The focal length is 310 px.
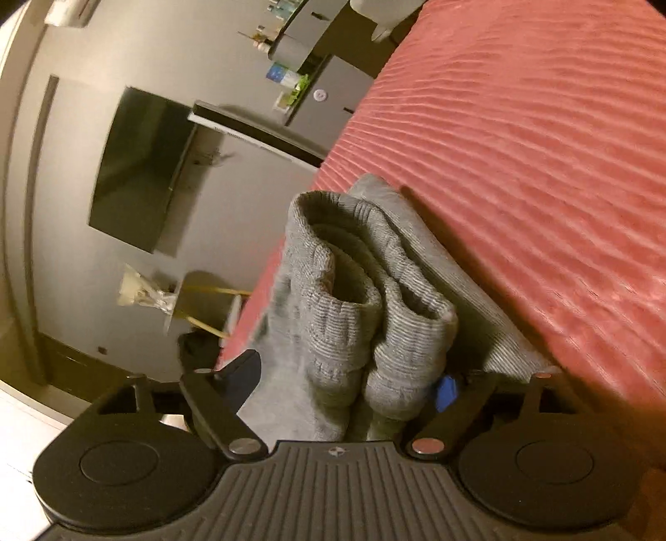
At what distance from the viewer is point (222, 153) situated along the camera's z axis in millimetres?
1688

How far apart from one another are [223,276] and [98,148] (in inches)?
53.51

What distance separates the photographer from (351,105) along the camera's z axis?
1250 mm

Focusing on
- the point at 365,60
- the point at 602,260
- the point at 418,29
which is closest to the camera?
the point at 602,260

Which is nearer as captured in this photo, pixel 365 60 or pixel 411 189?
pixel 411 189

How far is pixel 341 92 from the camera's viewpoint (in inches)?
47.36

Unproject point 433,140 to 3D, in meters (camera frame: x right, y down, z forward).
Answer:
(0.090, -0.137, 0.263)

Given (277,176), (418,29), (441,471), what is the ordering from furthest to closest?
(277,176)
(418,29)
(441,471)

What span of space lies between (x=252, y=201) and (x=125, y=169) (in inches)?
35.81

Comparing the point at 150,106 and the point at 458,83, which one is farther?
the point at 150,106

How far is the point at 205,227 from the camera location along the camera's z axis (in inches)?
77.43

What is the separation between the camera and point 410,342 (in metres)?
0.11

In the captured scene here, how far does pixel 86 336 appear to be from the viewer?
225.4 cm

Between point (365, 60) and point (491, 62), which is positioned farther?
point (365, 60)

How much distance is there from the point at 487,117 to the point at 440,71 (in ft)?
0.48

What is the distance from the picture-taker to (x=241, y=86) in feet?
4.61

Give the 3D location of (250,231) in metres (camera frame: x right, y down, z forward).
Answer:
(-0.611, -0.361, 2.052)

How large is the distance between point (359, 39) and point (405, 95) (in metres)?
1.13

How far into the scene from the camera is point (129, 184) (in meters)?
1.58

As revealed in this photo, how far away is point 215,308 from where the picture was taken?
233.8 cm

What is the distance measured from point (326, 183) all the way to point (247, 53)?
1420mm

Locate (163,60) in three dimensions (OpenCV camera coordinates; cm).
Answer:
(-100.1, -126.9, 119.7)

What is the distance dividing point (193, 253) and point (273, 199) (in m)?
0.72
